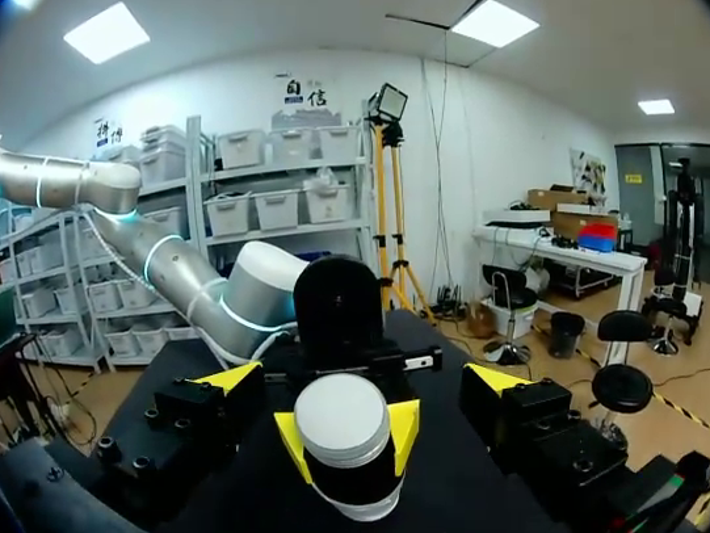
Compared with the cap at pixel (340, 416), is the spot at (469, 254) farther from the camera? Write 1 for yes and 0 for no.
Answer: 1
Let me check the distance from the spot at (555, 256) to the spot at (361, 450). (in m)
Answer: Around 1.90 meters
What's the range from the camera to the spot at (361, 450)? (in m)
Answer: Around 0.09 meters
